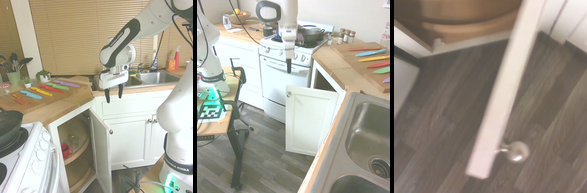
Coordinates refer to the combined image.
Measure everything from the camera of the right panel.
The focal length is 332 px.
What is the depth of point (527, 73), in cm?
110.2
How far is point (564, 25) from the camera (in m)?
0.939
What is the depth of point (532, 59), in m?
1.106
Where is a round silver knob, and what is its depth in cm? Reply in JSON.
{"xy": [517, 152], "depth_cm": 34.5}
